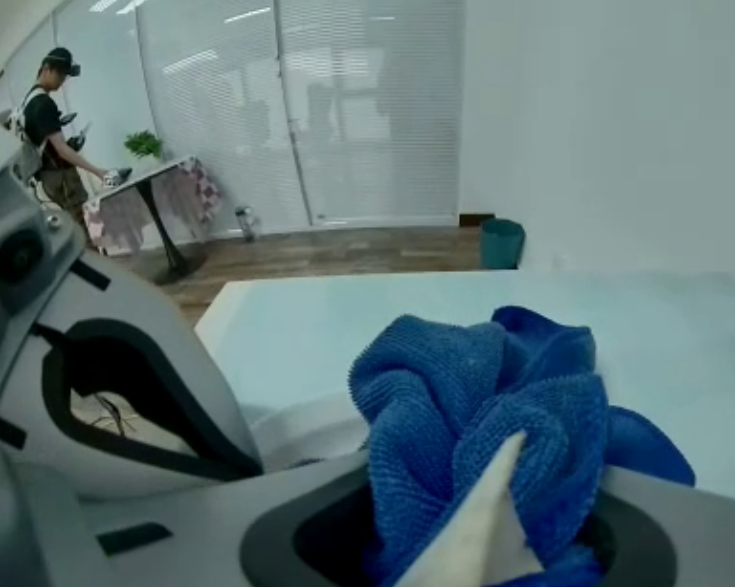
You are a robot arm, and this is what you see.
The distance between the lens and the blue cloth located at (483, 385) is 9.2 centimetres.
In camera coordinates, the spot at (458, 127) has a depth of 162.3 centimetres.
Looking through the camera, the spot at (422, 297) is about 22.6 centimetres away.
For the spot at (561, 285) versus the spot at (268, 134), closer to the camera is the spot at (561, 285).
